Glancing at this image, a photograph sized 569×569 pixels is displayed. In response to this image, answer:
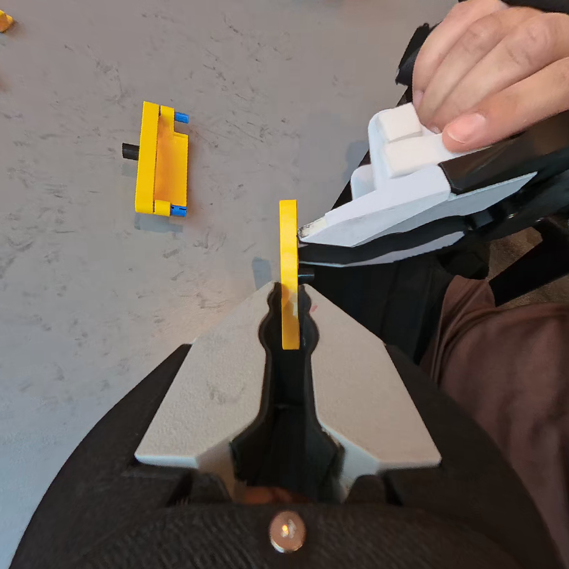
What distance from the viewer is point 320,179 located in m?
0.23

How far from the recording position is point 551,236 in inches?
13.94

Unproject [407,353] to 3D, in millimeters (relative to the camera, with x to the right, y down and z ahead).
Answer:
(114, 66, 278)

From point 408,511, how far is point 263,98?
26.1 cm

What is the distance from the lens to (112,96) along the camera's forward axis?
197 mm

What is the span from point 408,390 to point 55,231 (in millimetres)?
170

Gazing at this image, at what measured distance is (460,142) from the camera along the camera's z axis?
136 mm

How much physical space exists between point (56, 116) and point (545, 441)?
34.2 cm

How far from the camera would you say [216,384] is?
0.08m

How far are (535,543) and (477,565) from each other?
1.5cm

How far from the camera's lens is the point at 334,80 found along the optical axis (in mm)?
279

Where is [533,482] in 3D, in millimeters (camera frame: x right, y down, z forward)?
(150, 119, 170)

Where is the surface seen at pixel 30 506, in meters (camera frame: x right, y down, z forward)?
(-0.095, 0.084, 0.110)

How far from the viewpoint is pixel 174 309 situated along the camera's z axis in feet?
0.52

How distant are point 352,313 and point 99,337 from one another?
205mm

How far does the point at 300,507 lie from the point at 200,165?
19.3 cm

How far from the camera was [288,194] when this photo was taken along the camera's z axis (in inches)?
8.41

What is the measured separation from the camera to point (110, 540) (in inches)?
1.79
